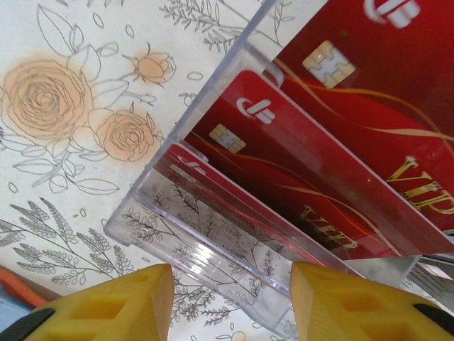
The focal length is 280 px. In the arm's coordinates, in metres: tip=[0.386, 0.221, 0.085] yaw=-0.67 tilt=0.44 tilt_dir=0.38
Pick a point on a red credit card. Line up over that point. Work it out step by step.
Red credit card: at (256, 136)
Where the gripper would land: (203, 226)
Offset right in the picture ≈ 0.005 m
Offset up in the picture ≈ 0.046 m
Picture right, in the arm's axes = (cos(yaw), sin(yaw)) = (cos(-0.67), sin(-0.67)) = (0.784, -0.621)
Picture up, in the arm's axes = (-sin(yaw), cos(yaw)) = (0.621, 0.784)
Move = offset right × picture right + offset up × picture up = 0.005 × (0.784, -0.621) + 0.046 × (0.621, 0.784) = (0.032, 0.033) m
Target = tip + move = (0.386, 0.221) + (0.032, 0.033) = (0.418, 0.254) m
Distance to move = √(0.032² + 0.033²) = 0.046 m
Lined up before the move (within 0.02 m)? 0.046 ≥ 0.02, so no
